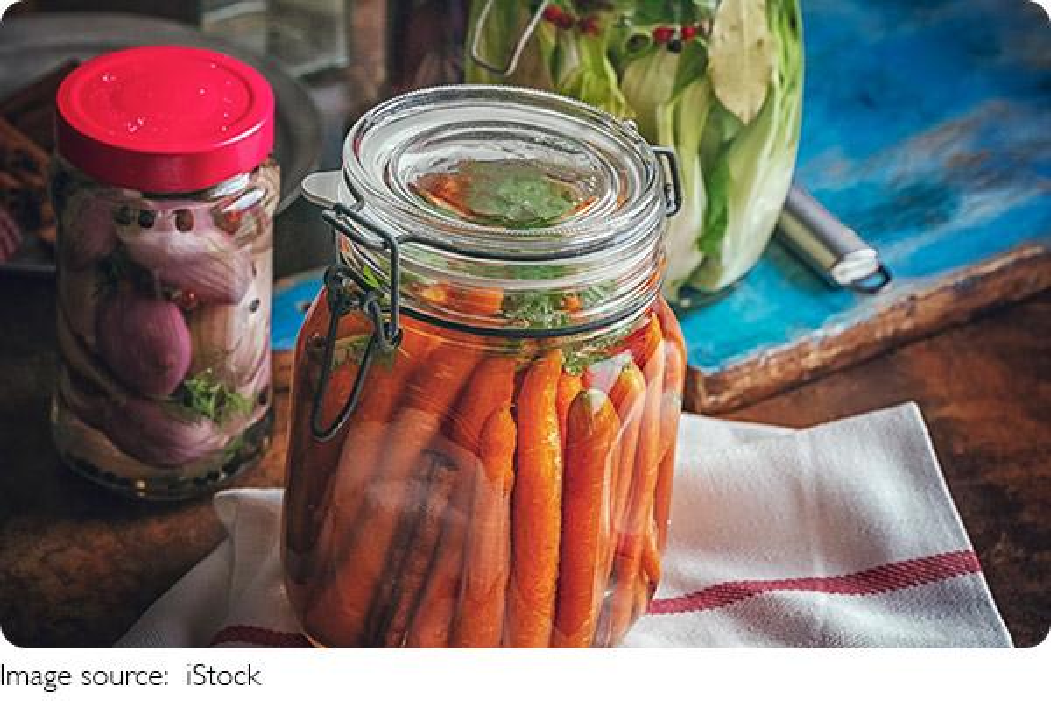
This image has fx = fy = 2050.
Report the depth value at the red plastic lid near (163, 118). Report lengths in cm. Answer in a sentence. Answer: Along the camera's viewing axis, the red plastic lid near (163, 118) is 65.1 cm out.
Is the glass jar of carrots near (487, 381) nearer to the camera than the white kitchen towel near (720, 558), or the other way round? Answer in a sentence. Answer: Looking at the white kitchen towel near (720, 558) and the glass jar of carrots near (487, 381), the camera sits closer to the glass jar of carrots.
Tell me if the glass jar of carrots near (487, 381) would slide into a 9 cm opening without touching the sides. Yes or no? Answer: no
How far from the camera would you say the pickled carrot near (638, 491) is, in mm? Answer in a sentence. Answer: The pickled carrot near (638, 491) lies at roughly 628 mm from the camera.
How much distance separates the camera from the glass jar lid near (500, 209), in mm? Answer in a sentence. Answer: From the viewpoint of this photo, the glass jar lid near (500, 209) is 592 mm away.
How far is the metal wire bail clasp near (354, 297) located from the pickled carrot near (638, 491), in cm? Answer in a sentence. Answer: The real-world distance between the metal wire bail clasp near (354, 297) and the pickled carrot near (638, 491) is approximately 11.0 cm.
